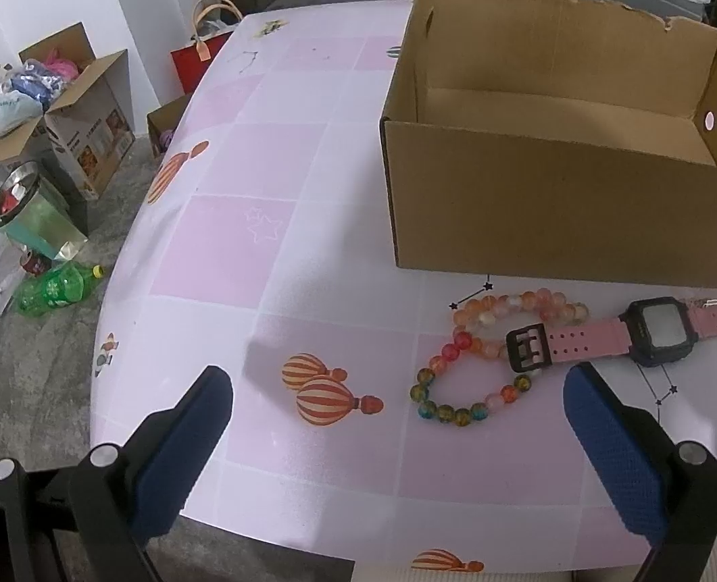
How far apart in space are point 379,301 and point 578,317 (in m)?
0.12

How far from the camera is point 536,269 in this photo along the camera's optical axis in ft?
0.78

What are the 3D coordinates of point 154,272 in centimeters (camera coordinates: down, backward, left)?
(-1.2, -29.4, 15.9)

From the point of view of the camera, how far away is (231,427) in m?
0.23

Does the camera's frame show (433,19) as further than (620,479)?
Yes

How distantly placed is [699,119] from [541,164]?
0.31 meters

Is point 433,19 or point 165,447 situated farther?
point 433,19

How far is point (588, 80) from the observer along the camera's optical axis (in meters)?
0.31

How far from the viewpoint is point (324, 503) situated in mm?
200

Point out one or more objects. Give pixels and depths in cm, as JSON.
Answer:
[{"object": "table", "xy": [289, 244], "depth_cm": 28.8}, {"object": "open cardboard box", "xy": [593, 210], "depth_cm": 18.4}, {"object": "pink watch", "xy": [654, 333], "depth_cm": 19.5}]

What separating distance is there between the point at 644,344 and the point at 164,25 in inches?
56.40

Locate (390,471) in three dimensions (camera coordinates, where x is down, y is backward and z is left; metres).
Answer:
(0.095, -0.203, -0.015)

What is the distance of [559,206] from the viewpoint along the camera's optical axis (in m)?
0.19

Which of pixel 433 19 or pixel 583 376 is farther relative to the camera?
pixel 433 19

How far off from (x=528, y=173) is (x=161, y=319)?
25.0 centimetres

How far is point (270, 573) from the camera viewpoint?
61.6 cm

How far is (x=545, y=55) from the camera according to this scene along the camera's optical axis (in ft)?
0.98

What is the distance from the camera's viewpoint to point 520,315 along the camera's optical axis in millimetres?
228
